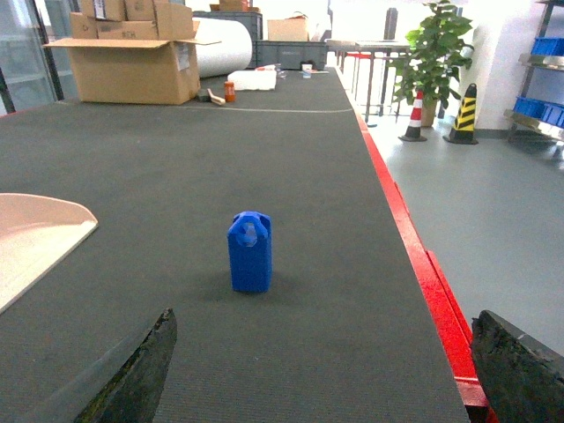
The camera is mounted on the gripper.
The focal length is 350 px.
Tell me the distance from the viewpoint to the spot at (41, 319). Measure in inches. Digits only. 15.0
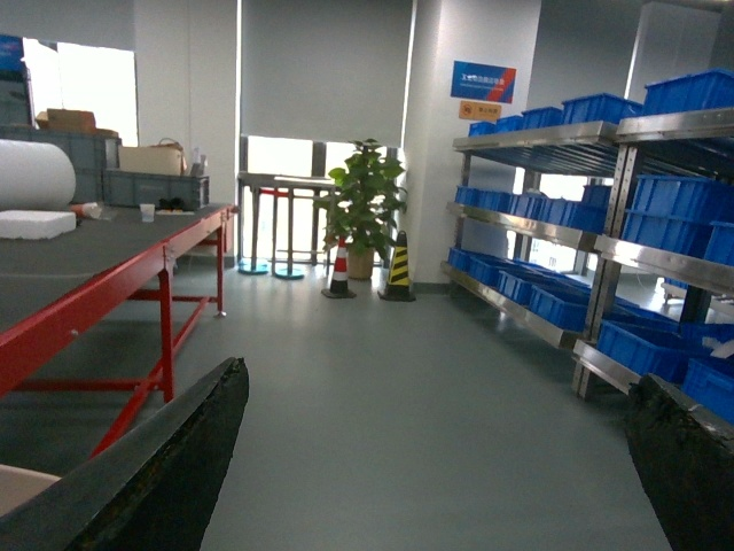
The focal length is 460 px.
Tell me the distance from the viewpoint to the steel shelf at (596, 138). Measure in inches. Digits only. 92.0
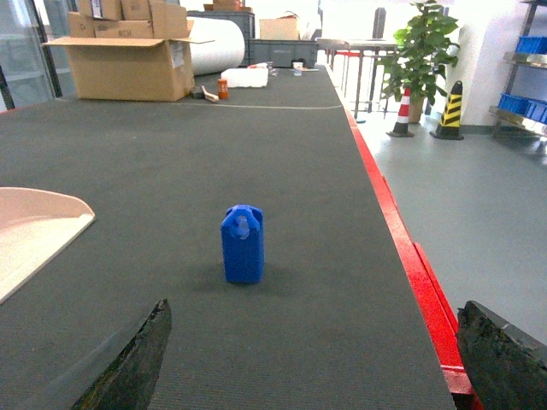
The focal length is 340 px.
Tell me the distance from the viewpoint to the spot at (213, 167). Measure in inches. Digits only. 31.5
